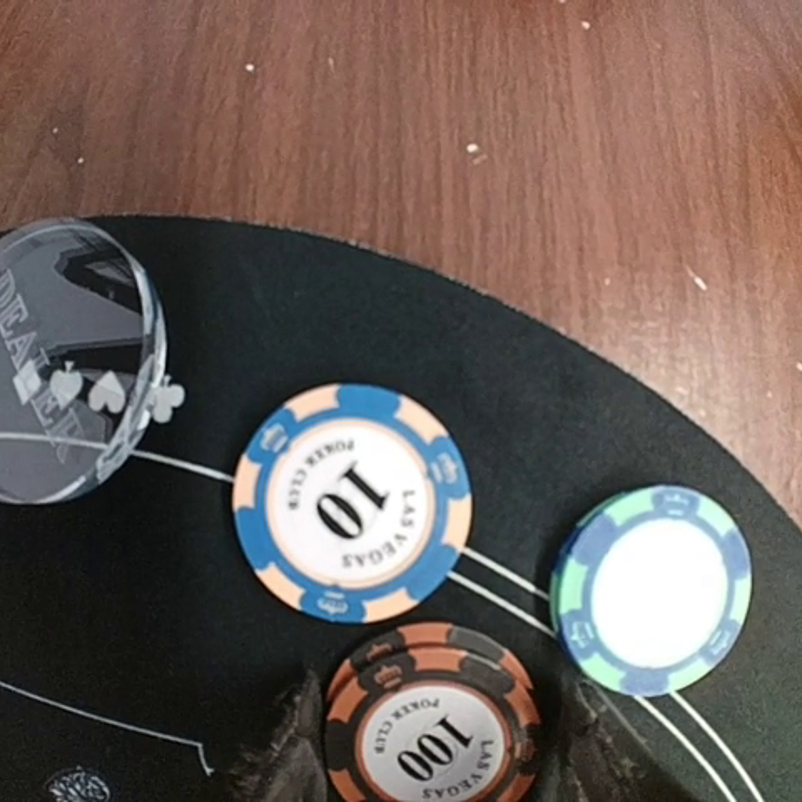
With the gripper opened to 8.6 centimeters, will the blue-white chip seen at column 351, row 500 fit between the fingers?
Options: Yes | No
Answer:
Yes
